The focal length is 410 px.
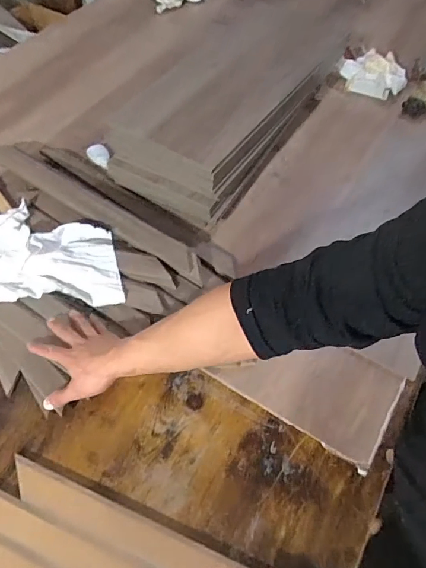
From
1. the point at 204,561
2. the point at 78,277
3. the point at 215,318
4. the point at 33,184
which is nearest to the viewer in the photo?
the point at 215,318

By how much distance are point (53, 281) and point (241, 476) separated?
1.400ft

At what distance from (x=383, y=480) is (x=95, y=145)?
2.764ft

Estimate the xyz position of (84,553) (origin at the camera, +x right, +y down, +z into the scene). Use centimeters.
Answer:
(-16.1, 33.8, 51.8)

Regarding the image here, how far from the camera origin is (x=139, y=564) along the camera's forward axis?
51.4cm

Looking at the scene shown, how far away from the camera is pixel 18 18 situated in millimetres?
2166

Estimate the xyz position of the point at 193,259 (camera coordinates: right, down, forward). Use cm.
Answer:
(-3.4, -4.4, 73.6)

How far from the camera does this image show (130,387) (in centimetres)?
63.7

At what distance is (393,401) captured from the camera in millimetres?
604

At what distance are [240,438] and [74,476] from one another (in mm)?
235

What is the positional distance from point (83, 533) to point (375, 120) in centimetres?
101.6

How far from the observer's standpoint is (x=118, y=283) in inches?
27.84

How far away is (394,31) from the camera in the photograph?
3.604 ft

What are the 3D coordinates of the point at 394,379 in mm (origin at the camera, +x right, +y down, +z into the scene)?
(274, 145, 625)

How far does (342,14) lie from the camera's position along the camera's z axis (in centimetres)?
104.5

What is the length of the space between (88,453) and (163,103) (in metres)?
0.628

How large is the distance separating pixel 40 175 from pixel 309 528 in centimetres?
77.3

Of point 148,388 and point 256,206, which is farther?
point 256,206

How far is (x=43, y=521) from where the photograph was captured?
53.7 cm

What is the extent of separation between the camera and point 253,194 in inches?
33.52

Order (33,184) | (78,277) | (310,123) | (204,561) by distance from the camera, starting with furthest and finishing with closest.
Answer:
(310,123) > (33,184) > (78,277) > (204,561)

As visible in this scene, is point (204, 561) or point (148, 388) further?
point (148, 388)
